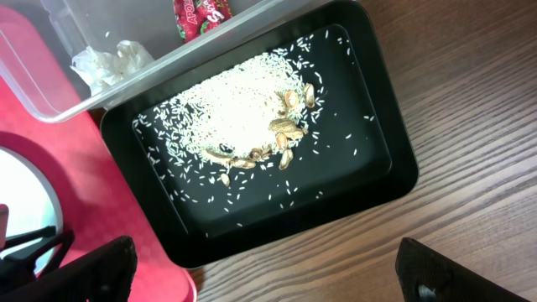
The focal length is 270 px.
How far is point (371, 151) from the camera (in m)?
0.287
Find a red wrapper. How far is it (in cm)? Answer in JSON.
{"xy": [200, 13], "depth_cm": 25.8}
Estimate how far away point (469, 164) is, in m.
0.283
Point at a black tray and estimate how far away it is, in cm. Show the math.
Position in the image: (361, 180)
Edge pixels: (139, 203), (391, 88)
Size in pixels = √((391 - 139)² + (203 - 88)²) = 277 px
Real size ≈ 27.3 cm
Depth = focal length × real size / size in pixels = 270 × 27.3 / 277 = 26.6 cm
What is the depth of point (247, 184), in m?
0.304
